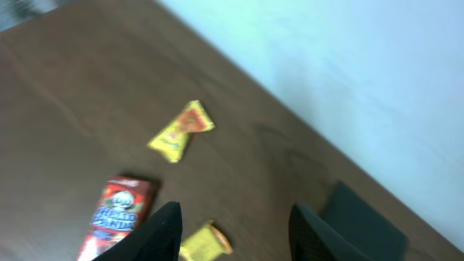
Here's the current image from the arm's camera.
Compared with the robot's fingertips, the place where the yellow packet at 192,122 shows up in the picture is higher.
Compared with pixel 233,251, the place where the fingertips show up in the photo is higher.
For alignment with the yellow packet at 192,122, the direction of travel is left.
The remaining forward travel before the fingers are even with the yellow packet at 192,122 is 13.9 inches.
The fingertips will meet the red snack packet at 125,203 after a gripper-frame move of 6.7 inches to the left, 7.5 inches down and 8.1 inches forward.
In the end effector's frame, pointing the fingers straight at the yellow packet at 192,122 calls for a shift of 3.2 inches to the left and 4.6 inches down.
